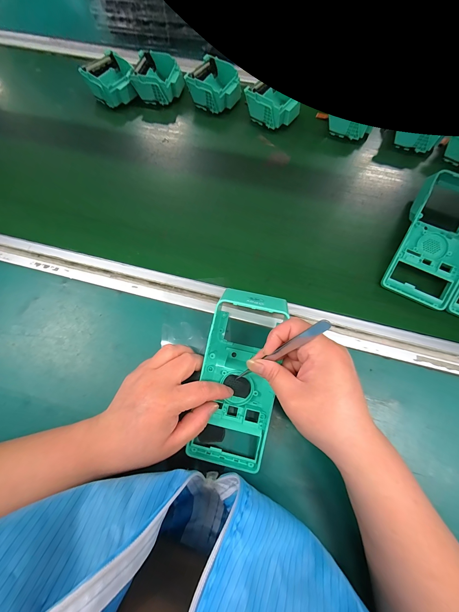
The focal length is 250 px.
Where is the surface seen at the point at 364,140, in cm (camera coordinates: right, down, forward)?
(22.8, -28.0, 42.0)

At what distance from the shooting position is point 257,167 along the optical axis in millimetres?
402

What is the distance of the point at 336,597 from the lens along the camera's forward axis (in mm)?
165

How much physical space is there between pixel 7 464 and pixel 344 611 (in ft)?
0.944

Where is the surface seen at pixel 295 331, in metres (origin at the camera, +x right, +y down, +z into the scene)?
(0.057, 0.022, 0.217)

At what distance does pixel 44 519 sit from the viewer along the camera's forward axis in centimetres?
17.7

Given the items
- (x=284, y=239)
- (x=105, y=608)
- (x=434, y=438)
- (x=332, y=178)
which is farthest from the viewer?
(x=332, y=178)

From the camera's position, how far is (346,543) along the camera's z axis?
0.240 metres

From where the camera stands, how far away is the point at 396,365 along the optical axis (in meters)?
0.294

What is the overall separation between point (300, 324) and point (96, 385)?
247 millimetres

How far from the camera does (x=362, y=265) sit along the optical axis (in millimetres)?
345

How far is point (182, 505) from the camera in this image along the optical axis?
25.0 centimetres

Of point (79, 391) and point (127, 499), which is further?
point (79, 391)

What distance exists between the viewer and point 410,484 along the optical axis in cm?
18.8

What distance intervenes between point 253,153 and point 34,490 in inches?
19.76

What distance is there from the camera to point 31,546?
163 mm

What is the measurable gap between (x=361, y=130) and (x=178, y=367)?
46.2 centimetres

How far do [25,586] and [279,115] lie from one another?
0.581 m

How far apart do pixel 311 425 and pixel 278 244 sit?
9.69 inches

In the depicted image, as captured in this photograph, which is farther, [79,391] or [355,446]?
[79,391]

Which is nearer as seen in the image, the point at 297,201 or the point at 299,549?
the point at 299,549

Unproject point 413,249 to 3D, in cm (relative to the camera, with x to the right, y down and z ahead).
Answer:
(24.7, -7.6, 33.3)

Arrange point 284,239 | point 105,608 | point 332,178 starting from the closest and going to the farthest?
point 105,608 < point 284,239 < point 332,178
